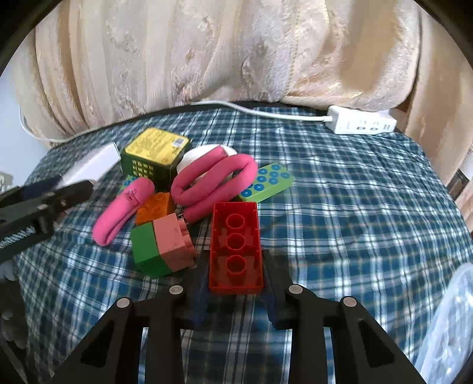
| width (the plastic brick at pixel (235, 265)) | 0.031 m |
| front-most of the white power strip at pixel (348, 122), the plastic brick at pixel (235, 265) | The plastic brick |
